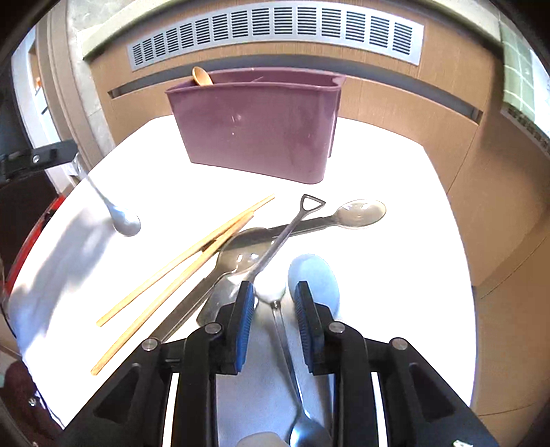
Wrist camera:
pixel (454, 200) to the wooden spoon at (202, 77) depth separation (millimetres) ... 139
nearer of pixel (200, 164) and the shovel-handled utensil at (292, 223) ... shovel-handled utensil at (292, 223)
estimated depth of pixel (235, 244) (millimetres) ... 169
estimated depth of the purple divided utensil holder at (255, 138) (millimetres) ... 193
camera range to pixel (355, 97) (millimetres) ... 285
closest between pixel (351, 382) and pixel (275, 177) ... pixel (351, 382)
